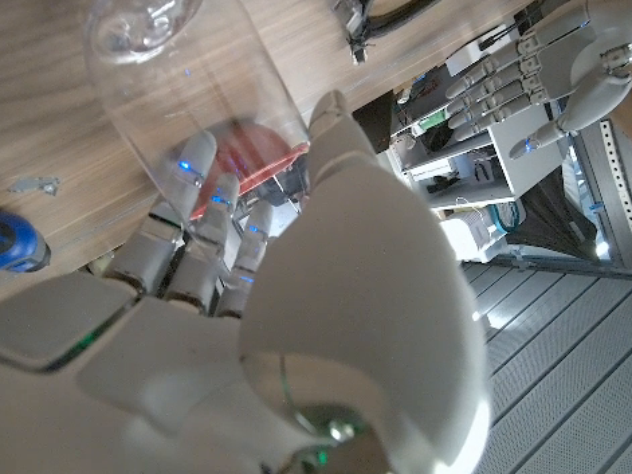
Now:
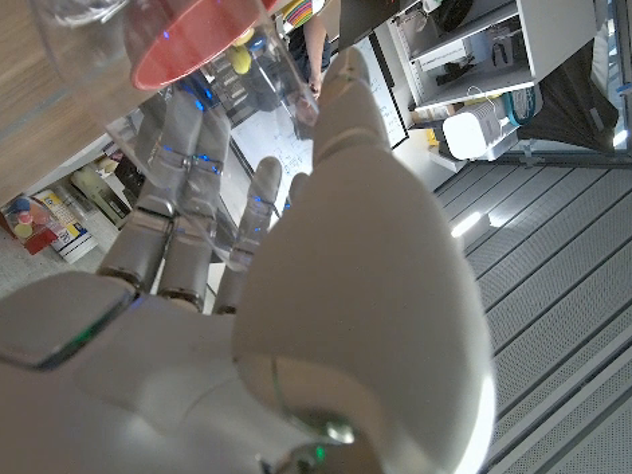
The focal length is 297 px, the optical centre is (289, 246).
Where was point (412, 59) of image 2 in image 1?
[405, 171]
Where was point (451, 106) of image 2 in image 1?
[442, 212]
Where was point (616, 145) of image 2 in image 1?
[600, 255]
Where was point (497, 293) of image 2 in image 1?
[506, 399]
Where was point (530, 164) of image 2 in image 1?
[523, 267]
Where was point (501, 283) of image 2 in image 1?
[509, 388]
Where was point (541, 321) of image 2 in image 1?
[555, 437]
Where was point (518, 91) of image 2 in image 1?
[502, 204]
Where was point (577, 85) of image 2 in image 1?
[554, 201]
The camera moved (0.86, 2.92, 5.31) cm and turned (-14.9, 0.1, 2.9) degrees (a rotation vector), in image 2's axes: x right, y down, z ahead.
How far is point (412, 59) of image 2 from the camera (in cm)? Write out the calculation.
Match in image 1: (405, 171)
Lens distortion: small, but non-square pixels can throw off triangulation
Depth ~ 222.0 cm
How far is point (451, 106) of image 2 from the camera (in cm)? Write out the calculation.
Match in image 1: (442, 212)
Lens distortion: small, but non-square pixels can throw off triangulation
Depth ~ 214.1 cm
